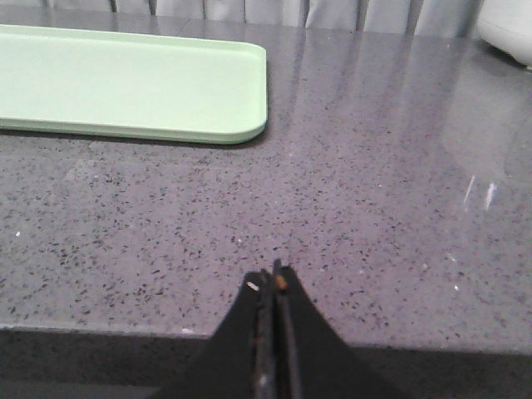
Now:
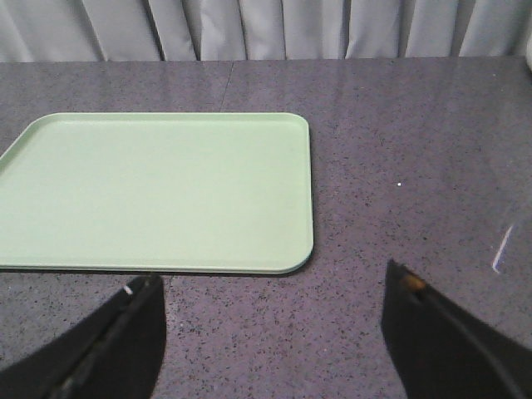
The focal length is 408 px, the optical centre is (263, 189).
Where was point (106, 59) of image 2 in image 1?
[52, 5]
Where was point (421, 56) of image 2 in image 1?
[378, 32]
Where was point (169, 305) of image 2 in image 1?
[82, 161]
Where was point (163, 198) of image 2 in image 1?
[93, 86]
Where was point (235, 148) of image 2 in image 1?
[185, 64]
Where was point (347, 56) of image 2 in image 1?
[307, 25]
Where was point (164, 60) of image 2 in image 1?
[115, 11]
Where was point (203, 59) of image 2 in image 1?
[157, 14]
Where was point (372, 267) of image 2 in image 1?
[332, 147]
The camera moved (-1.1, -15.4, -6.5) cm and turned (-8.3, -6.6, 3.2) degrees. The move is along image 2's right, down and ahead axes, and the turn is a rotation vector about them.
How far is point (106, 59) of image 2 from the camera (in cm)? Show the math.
Same point in image 1: (52, 5)
Lens distortion: small
With the camera's turn undone = (52, 5) rotated by (8.3, 6.6, -3.2) degrees = (84, -47)
Parallax in y = -47 − 59 = -106 px
Pixels from centre = -47 − 189 = -236 px
Depth = (focal length × move down − pixels from centre × move ahead) / parallax = (408 × (-15.4) − (-236) × (-6.5)) / (-106) = (-6283.2 − 1534) / (-106) = -7817.2 / (-106) = 73.7 cm
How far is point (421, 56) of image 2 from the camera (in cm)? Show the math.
Same point in image 1: (378, 32)
Lens distortion: small
With the camera's turn undone = (378, 32) rotated by (8.3, 6.6, -3.2) degrees = (430, -57)
Parallax in y = -57 − 56 = -113 px
Pixels from centre = -57 − 189 = -246 px
Depth = (focal length × move down − pixels from centre × move ahead) / parallax = (408 × (-15.4) − (-246) × (-6.5)) / (-113) = (-6283.2 − 1599) / (-113) = -7882.2 / (-113) = 69.8 cm
